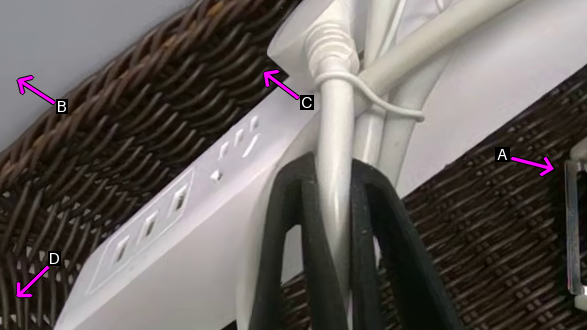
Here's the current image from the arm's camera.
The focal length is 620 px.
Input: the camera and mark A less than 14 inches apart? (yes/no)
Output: Yes.
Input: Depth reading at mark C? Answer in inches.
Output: 9.3 inches.
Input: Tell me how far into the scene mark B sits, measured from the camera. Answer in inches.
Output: 8.5 inches.
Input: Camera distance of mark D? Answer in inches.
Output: 8.7 inches.
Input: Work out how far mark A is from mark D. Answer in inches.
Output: 8.3 inches.
